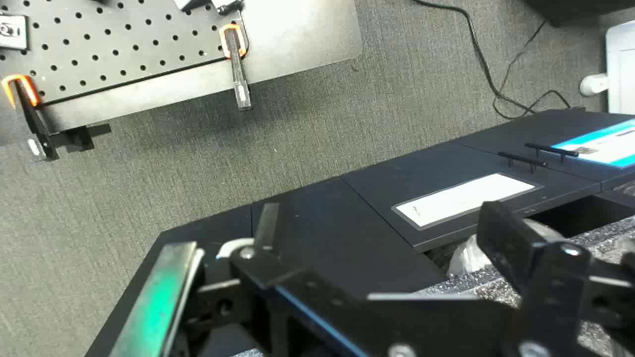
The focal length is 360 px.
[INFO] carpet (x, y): (x=307, y=124)
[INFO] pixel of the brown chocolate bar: brown chocolate bar not visible
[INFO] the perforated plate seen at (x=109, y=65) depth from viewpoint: 0.48 metres
